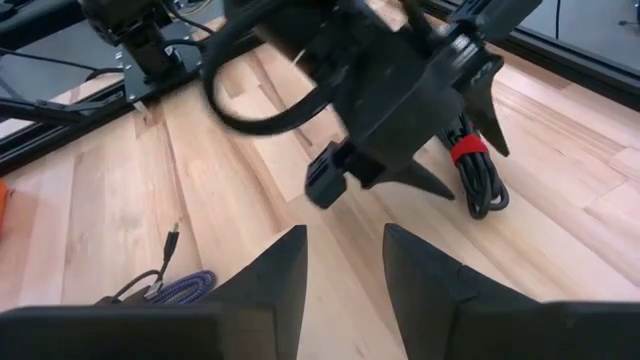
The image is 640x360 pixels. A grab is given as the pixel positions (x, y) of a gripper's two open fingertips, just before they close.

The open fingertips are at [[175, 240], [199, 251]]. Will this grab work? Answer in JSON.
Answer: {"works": true}

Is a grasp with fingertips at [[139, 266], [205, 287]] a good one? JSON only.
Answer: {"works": false, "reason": "slips"}

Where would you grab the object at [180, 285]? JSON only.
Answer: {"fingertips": [[134, 314], [203, 242]]}

